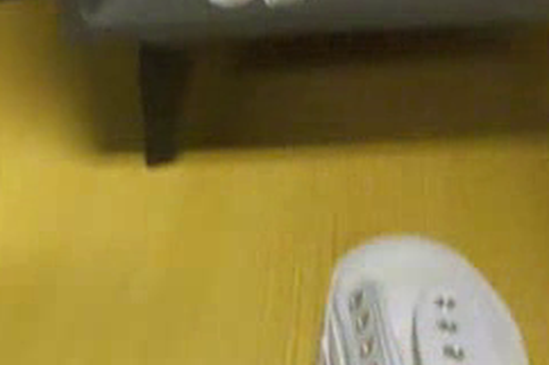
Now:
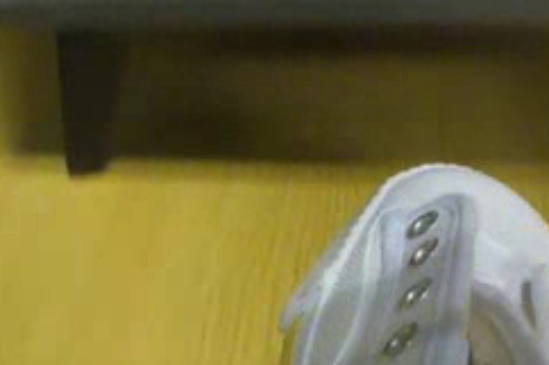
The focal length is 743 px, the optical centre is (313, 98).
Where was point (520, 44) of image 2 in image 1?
[500, 38]
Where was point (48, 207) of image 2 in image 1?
[131, 197]
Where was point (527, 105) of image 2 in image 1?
[509, 87]
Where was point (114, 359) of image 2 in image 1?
[203, 292]
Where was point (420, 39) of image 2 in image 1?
[423, 45]
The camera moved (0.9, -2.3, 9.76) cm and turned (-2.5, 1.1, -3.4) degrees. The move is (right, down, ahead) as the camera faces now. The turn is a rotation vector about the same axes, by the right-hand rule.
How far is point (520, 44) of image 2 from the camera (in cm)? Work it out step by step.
Same point in image 1: (500, 38)
Lens distortion: too large to triangulate
Depth by eye: about 43.5 cm
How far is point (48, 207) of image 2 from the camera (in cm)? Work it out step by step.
Same point in image 1: (131, 197)
Lens distortion: too large to triangulate
Depth by eye: about 33.8 cm
